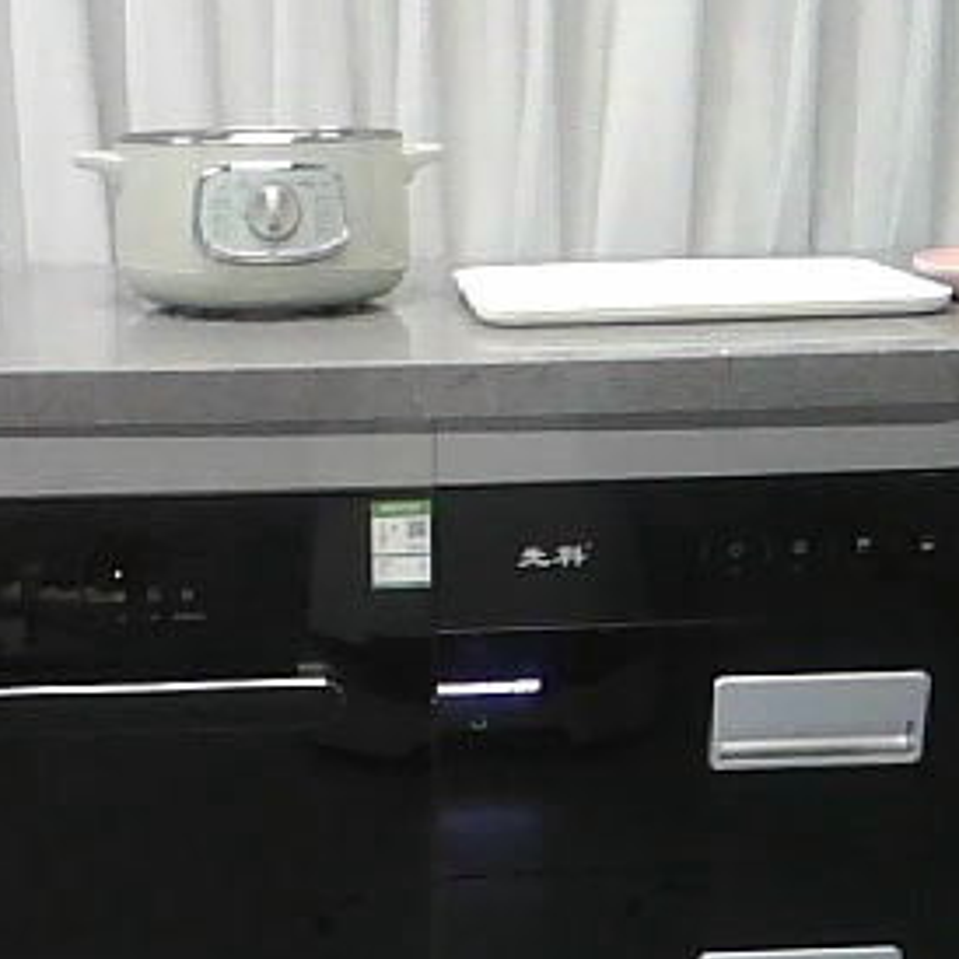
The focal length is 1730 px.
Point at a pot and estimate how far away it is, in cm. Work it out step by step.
Location: (232, 218)
Endpoints: (113, 220), (407, 220)
Apparent size = 407 − 113 = 294 px
Physical size ≈ 23.8 cm
Distance from the camera = focal length × physical size ÷ apparent size = 1730 × 23.8 ÷ 294 = 140.0 cm
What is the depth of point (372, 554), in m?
1.25
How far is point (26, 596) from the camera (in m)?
1.25
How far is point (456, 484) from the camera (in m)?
1.23
